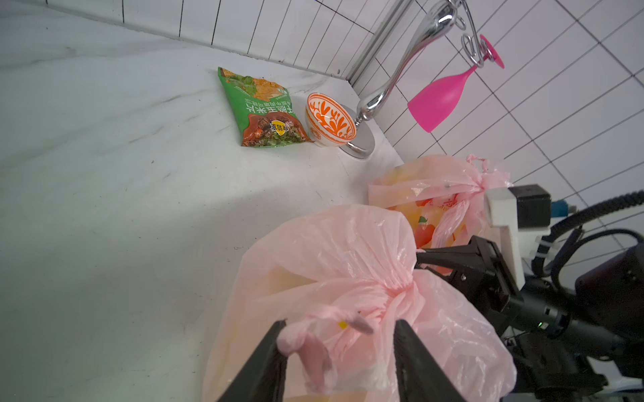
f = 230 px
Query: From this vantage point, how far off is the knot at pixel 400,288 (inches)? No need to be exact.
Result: 6
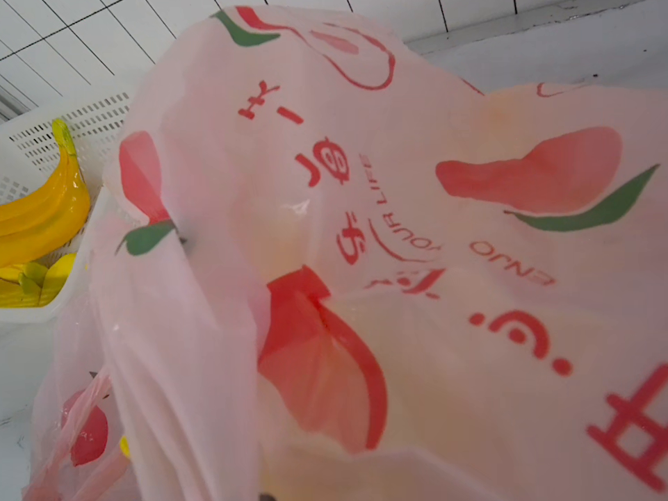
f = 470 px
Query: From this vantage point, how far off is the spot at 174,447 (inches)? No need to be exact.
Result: 3
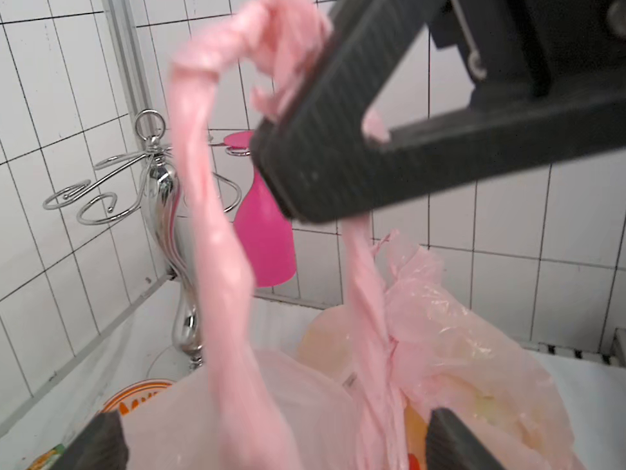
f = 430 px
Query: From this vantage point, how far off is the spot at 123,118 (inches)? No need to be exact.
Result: 27
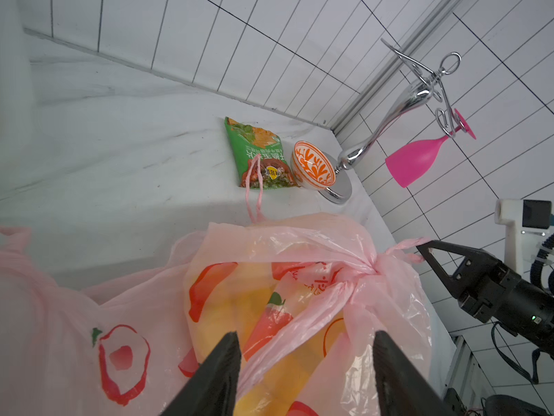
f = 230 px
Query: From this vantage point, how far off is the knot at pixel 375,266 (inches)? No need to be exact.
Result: 8
